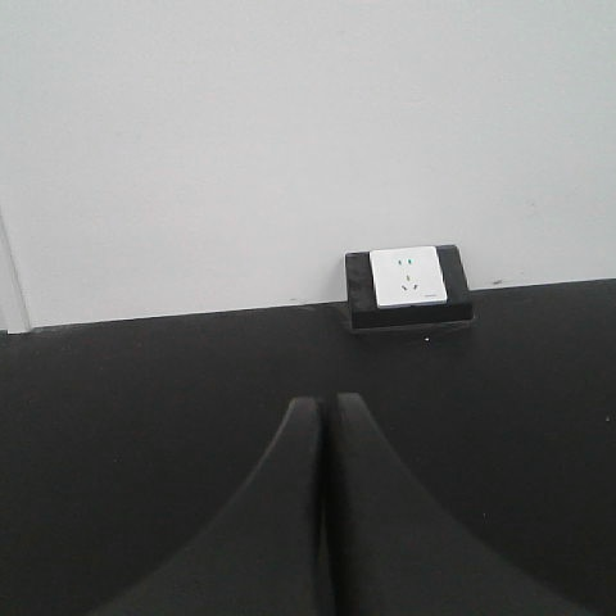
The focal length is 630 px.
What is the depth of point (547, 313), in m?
0.763
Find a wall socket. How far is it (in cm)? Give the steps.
Position in the image: (408, 279)
Edges: (374, 280), (442, 273)
Apparent size = √((442 - 374)² + (280 - 273)²) = 68 px
Real size ≈ 8.5 cm
Depth = focal length × real size / apparent size = 630 × 8.5 / 68 = 78.8 cm
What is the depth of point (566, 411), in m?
0.575
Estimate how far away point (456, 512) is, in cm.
46.4
